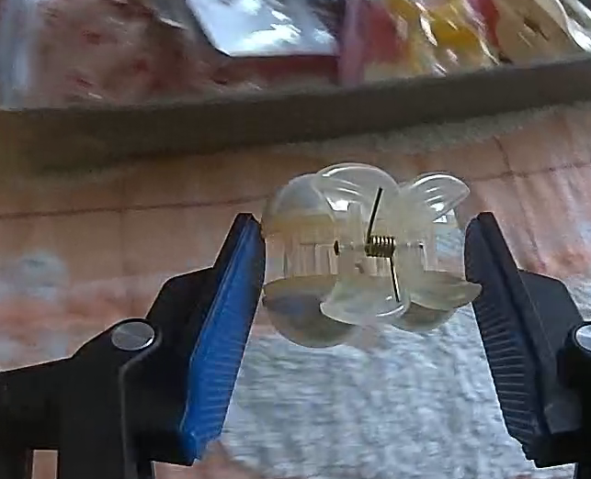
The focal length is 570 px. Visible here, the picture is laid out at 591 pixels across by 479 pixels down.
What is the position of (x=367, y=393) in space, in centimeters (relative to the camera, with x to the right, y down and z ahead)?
(2.2, 5.2, 18.4)

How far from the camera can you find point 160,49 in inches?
7.46

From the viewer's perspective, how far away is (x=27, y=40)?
0.631 ft

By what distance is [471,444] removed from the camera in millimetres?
183

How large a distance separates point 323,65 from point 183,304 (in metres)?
0.14

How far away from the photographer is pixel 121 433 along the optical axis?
6.9cm

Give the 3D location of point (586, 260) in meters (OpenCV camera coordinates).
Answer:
(0.118, 0.014, 0.213)

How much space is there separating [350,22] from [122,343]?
173mm

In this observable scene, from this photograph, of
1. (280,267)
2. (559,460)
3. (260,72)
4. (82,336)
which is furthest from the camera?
(260,72)

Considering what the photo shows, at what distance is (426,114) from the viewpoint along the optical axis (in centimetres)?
21.5

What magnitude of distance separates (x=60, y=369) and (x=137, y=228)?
0.378ft

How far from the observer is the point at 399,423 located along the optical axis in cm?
18.2

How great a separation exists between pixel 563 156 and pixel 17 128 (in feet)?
0.72

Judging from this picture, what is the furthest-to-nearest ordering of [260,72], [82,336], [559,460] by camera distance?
[260,72] → [82,336] → [559,460]

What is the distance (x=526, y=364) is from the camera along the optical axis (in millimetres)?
79

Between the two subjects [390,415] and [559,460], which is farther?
[390,415]

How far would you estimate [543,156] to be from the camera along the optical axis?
227mm

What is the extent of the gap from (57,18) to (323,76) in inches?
4.26

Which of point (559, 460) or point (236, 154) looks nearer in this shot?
point (559, 460)

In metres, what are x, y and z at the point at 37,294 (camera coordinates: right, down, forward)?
(-0.088, 0.023, 0.180)

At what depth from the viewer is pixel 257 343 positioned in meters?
0.18

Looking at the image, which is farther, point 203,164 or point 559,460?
point 203,164

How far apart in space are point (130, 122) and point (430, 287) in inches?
4.57
